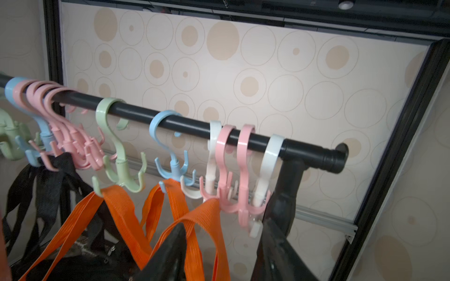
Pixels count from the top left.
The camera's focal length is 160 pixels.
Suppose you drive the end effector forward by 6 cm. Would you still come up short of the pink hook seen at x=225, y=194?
yes

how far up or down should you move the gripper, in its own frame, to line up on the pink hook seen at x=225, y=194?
down by 5.4 cm

